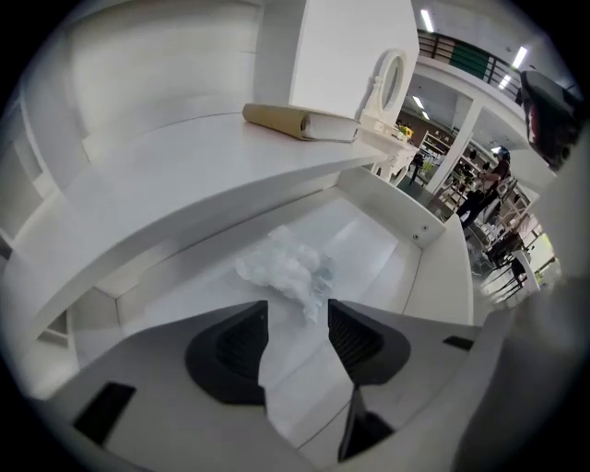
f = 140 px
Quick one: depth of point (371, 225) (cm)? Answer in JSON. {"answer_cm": 27.3}
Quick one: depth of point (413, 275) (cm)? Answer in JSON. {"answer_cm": 21.7}
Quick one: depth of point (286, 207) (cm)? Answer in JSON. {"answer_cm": 25.9}
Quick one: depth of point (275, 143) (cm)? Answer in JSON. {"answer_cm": 15.9}
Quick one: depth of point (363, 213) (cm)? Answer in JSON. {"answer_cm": 29.4}
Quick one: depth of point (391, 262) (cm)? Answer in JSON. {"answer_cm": 22.6}
